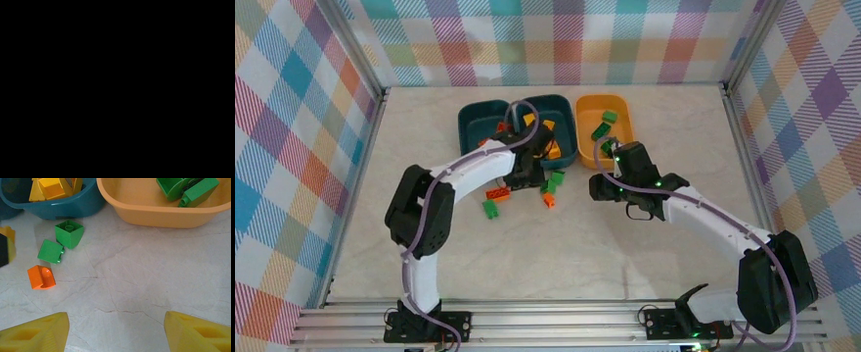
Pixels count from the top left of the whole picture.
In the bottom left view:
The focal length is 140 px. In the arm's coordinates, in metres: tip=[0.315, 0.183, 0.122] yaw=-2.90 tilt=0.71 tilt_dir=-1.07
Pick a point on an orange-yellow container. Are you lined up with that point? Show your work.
Orange-yellow container: at (158, 214)
Going straight down, the gripper lands at: (132, 307)
Error right in the image ≈ 0.038 m
Error up in the image ≈ 0.101 m
Image right, in the arm's axes = (cos(yaw), sin(yaw)) = (cos(-2.90), sin(-2.90)) = (-0.971, -0.239)
Image up, in the arm's axes = (-sin(yaw), cos(yaw)) = (0.239, -0.971)
Move = error right × image right + error up × image up = 0.038 × (-0.971, -0.239) + 0.101 × (0.239, -0.971) = (-0.013, -0.107) m
Target = tip + move = (0.315, 0.183) + (-0.013, -0.107) = (0.302, 0.076) m
Length of the move = √((-0.013)² + (-0.107)²) = 0.108 m
Lined up (within 0.02 m)? 0.108 ≥ 0.02, so no
